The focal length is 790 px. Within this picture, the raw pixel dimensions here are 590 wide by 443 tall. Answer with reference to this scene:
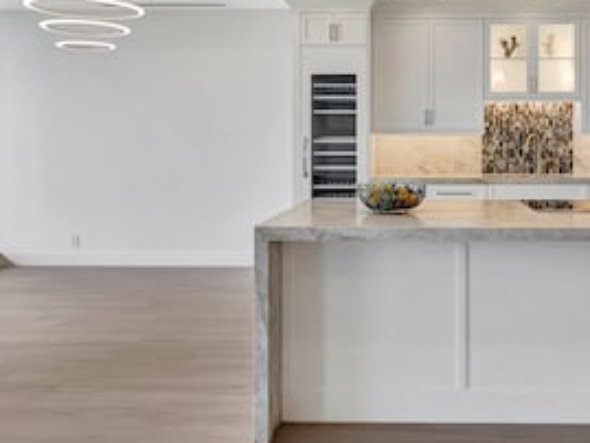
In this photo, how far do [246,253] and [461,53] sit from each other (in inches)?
111

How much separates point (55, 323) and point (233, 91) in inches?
114

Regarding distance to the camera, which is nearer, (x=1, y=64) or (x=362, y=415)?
(x=362, y=415)

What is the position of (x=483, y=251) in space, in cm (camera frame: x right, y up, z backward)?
(81, -13, -337)

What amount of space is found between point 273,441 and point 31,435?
1034 mm

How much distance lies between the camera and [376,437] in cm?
337

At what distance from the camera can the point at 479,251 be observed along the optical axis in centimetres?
337

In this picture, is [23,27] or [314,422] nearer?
[314,422]

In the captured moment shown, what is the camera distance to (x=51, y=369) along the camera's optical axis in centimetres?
465

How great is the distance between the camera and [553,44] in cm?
647

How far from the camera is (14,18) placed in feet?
26.0

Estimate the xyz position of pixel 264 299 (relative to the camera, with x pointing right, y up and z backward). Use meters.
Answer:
(-0.11, -0.31, -3.33)

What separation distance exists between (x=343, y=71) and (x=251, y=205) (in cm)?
186

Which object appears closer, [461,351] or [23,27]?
[461,351]

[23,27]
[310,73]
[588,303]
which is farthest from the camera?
[23,27]

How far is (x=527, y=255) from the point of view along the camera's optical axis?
3348mm

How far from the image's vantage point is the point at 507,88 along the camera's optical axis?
6544 millimetres

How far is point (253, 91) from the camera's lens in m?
7.66

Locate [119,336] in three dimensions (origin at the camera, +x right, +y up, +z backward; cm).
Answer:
(-107, -70, -532)

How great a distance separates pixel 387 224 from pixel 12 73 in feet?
19.2

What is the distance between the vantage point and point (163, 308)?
6104 millimetres

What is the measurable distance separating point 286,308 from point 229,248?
4338 millimetres

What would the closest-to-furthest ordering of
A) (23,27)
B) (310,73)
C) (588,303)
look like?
(588,303), (310,73), (23,27)
